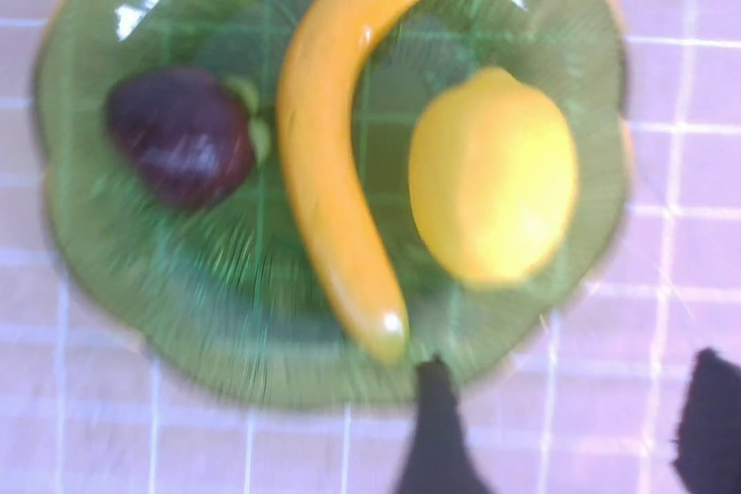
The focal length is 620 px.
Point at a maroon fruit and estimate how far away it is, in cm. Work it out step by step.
Location: (175, 115)
Edge pixels: (141, 74), (231, 193)
Apparent size = sqrt((231 - 141)**2 + (193 - 74)**2) = 149 px
True size ~ 6.2 cm
Depth = focal length * true size / apparent size = 620 * 6.2 / 149 = 25.8 cm
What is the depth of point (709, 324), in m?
0.304
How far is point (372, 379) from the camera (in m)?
0.312
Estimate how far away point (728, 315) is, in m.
0.303
